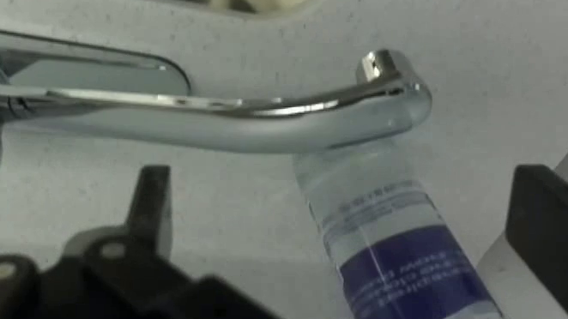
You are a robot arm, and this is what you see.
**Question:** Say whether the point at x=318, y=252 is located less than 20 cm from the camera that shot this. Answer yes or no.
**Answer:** no

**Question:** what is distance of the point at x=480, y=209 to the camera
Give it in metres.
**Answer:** around 0.551 m

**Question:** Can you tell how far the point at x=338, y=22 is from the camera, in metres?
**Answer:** around 0.386 m

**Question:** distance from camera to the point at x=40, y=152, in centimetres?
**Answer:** around 39.1 cm

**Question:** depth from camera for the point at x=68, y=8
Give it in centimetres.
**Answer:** around 33.0 cm

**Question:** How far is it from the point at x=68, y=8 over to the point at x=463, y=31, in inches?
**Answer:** around 9.8 in

